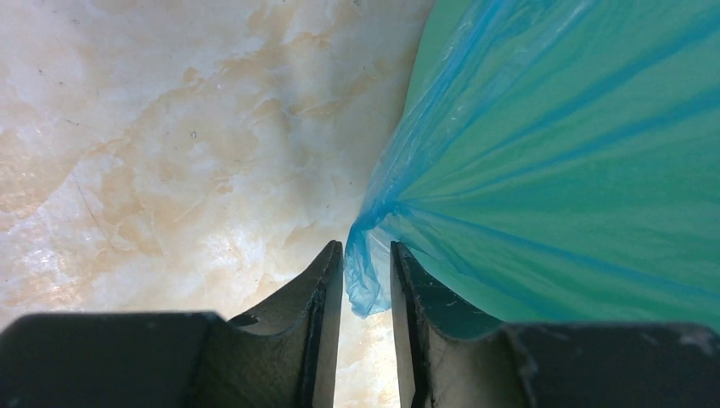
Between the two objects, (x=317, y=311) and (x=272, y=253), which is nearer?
(x=317, y=311)

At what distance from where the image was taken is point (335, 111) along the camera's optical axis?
0.639ft

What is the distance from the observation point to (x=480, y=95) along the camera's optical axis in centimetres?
21.9

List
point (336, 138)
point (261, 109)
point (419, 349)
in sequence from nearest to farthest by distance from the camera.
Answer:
point (419, 349) < point (261, 109) < point (336, 138)

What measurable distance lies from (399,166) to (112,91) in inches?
5.74

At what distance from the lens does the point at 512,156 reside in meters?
0.218

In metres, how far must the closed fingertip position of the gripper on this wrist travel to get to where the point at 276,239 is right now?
0.072

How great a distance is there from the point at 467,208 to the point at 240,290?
0.454 ft

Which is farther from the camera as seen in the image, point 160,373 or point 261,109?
point 261,109

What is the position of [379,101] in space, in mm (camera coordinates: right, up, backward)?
(7, 57, -203)

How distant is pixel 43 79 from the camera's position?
140 mm

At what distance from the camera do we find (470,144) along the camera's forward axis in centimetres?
22.2

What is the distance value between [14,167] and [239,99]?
91mm

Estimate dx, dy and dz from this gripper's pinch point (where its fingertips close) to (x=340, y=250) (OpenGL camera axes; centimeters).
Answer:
(-1.1, 0.0, -0.6)

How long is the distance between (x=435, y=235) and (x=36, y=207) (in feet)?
0.631

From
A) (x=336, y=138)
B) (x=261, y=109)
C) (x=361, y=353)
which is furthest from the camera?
(x=361, y=353)

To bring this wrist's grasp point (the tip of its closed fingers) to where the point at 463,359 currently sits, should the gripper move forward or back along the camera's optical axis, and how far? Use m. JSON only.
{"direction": "back", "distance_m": 0.101}

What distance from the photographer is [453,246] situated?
0.719ft

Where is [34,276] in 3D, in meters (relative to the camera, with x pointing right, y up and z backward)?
(-0.144, -0.031, -0.158)

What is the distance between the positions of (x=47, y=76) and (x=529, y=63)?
23.5 centimetres

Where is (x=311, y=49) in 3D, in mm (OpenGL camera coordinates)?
(-27, 76, -179)

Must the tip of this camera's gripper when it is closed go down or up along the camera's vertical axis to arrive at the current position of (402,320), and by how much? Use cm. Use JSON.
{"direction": "down", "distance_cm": 1.9}

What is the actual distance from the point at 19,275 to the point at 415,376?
17.4cm

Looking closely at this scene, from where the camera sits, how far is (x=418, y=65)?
0.207 m

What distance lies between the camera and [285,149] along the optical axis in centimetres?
18.9

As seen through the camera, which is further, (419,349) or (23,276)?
(23,276)

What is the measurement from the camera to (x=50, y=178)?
15.0 cm
